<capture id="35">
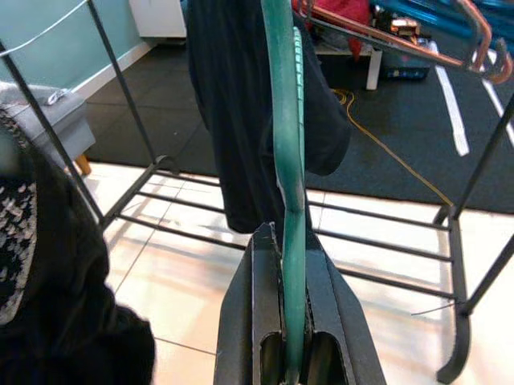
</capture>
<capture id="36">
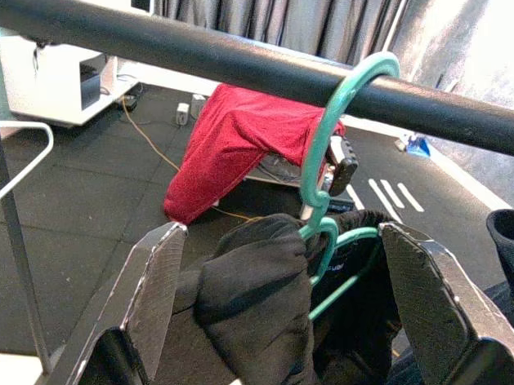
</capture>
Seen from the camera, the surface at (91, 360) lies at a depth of 0.063 meters.
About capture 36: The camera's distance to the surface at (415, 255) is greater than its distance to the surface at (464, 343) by 0.021 meters.
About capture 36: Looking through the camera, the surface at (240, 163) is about 1.213 meters away.
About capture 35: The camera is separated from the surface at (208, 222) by 1.138 meters.
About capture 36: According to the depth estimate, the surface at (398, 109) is 0.137 meters from the camera.
